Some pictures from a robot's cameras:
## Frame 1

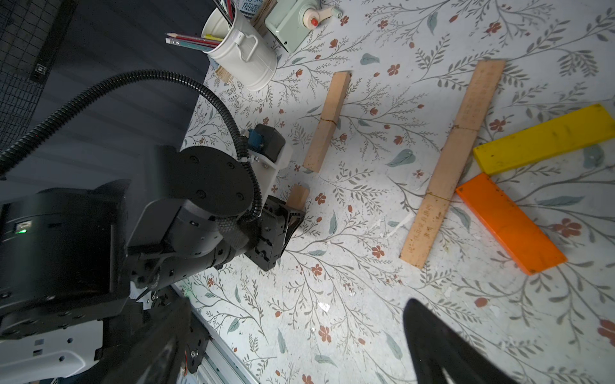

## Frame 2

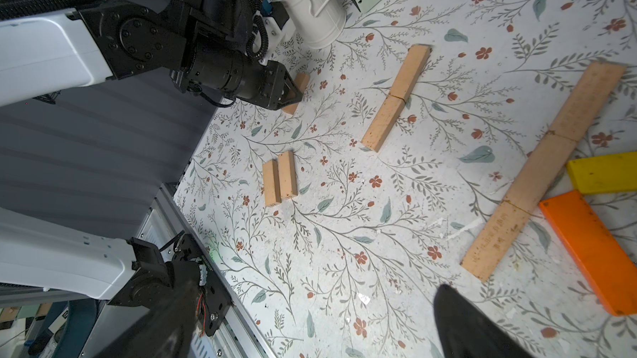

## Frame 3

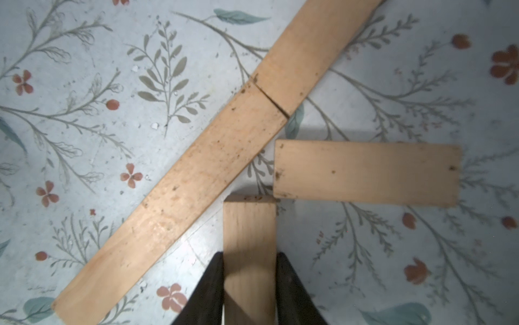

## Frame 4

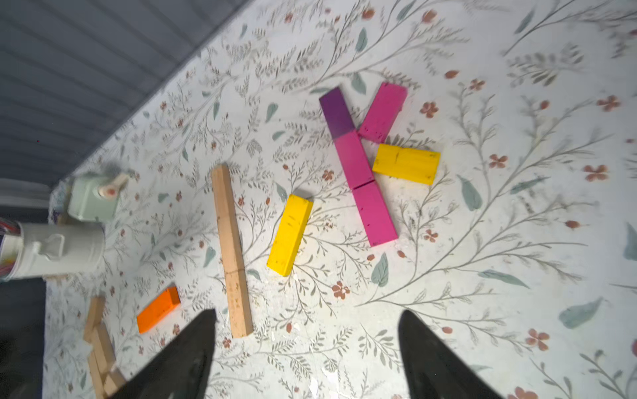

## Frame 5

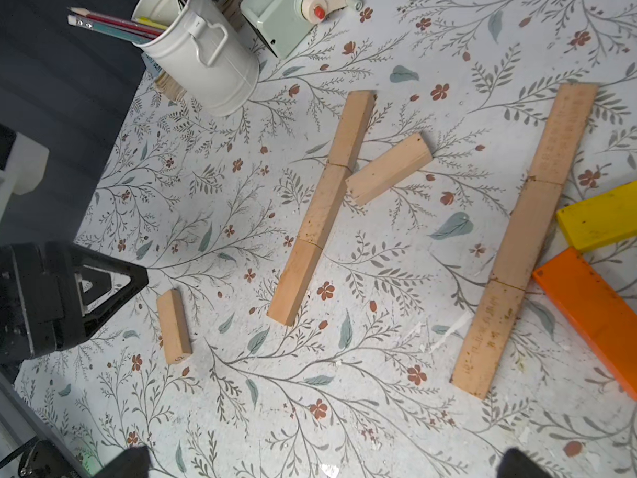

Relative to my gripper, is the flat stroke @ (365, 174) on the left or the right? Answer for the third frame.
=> right
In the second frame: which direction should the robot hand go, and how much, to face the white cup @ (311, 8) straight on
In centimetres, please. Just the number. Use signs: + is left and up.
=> [1.2, 12.1]
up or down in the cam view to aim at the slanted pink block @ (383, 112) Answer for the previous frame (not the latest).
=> up
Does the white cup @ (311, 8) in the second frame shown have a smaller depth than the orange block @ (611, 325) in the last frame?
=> No
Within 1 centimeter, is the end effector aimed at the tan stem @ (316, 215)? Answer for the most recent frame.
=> No
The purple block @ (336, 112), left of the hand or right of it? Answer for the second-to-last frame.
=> right
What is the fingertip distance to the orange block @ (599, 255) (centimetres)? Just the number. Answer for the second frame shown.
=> 25.4
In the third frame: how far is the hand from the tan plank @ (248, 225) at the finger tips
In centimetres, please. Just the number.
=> 2.6
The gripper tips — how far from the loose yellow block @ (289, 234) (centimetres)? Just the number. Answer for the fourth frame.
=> 18.3
